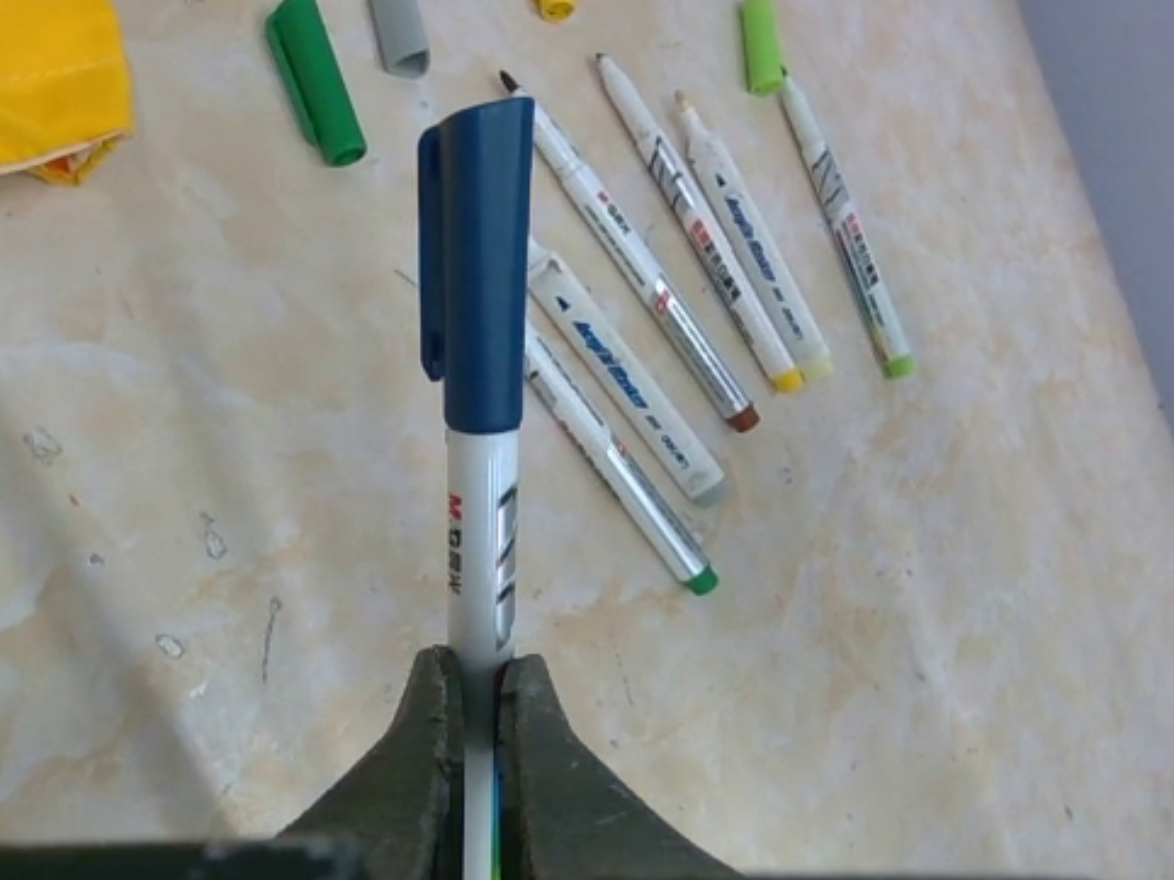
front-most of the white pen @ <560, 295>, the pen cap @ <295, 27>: The pen cap.
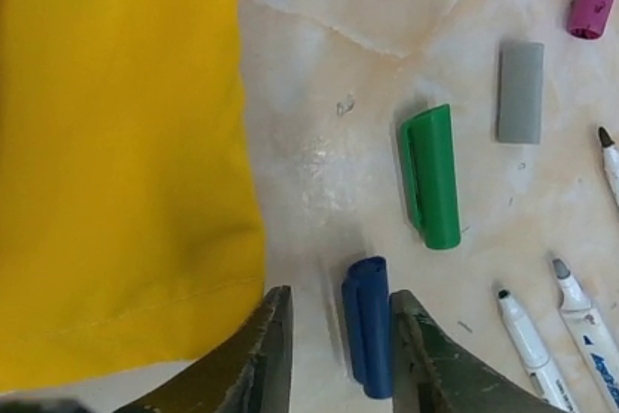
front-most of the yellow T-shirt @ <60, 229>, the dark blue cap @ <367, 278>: The yellow T-shirt.
